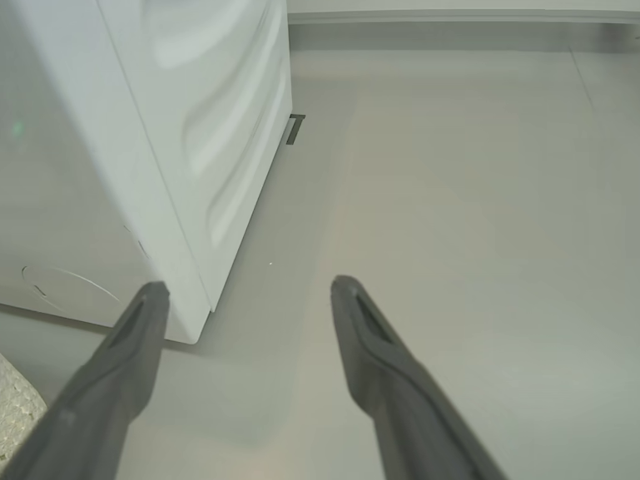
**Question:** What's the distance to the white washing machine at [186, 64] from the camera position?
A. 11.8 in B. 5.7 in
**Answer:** A. 11.8 in

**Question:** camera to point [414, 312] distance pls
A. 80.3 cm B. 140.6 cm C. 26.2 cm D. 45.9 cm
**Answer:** D. 45.9 cm

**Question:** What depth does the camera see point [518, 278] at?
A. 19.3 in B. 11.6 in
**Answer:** A. 19.3 in

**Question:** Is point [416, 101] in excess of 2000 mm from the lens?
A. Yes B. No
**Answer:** B. No

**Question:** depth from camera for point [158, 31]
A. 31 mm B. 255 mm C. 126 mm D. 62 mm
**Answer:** B. 255 mm

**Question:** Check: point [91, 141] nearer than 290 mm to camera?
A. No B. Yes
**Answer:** B. Yes

